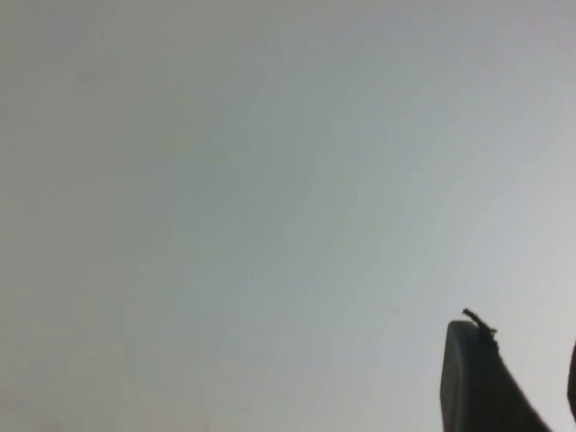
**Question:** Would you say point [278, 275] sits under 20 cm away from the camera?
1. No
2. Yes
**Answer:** 1. No

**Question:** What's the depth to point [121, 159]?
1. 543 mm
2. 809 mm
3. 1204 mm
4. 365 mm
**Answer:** 4. 365 mm

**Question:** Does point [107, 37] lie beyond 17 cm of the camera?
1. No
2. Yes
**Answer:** 2. Yes

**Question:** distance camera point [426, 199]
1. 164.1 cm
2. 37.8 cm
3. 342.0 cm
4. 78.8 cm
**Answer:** 2. 37.8 cm

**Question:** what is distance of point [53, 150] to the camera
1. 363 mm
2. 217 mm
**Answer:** 1. 363 mm

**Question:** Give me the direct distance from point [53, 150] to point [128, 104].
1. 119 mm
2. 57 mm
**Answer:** 2. 57 mm

